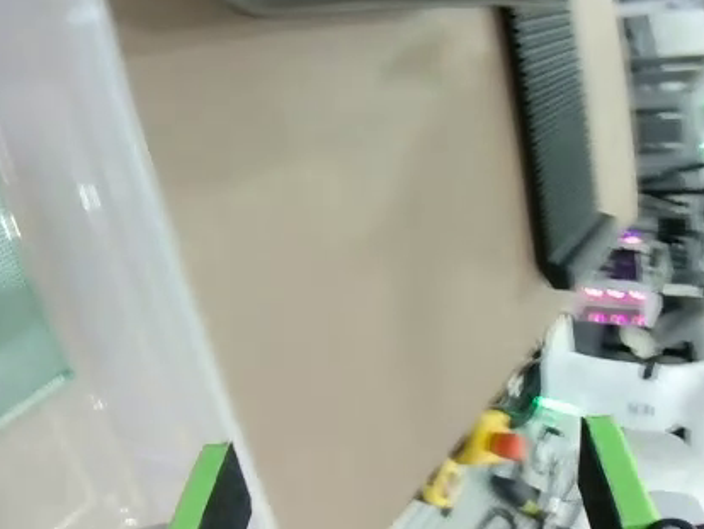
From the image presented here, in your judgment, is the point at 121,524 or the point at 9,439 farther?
the point at 121,524

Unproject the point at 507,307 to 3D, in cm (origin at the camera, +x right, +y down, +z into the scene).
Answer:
(17.2, 4.7, 66.6)

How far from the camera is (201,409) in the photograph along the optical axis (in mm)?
260

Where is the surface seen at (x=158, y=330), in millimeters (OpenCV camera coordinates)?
(-82, 28, 253)

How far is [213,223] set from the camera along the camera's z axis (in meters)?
0.370

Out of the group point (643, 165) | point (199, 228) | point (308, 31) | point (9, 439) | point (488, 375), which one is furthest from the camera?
point (643, 165)

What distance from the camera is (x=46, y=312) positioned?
11.43 inches

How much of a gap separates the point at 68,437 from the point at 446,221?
1.240ft

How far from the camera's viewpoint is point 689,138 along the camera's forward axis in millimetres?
2206

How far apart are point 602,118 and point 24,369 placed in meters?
0.830

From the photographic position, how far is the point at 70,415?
11.90 inches

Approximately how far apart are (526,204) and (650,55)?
2760 mm

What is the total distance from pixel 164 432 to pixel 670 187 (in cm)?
245.5

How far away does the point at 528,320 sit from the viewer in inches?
27.86

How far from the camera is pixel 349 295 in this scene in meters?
0.468

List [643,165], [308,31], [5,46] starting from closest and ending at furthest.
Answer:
[5,46] → [308,31] → [643,165]

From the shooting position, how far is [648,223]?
99.33 inches

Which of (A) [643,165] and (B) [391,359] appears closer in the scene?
(B) [391,359]

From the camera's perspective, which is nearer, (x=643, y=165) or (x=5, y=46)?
(x=5, y=46)

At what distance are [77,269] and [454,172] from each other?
0.372 meters

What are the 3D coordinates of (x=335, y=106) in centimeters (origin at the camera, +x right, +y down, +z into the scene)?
(-1.3, -11.6, 44.2)

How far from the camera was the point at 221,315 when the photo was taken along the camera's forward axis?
37.9cm

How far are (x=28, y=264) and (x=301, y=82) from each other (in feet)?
0.732
